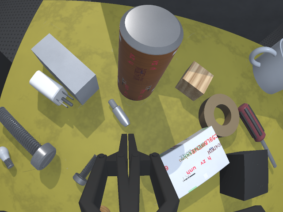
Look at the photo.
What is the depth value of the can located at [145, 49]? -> about 5 in
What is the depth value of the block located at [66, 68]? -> about 8 in
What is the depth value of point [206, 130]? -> about 9 in
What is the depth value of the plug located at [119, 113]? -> about 9 in
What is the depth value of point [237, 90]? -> about 11 in
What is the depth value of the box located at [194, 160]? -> about 8 in
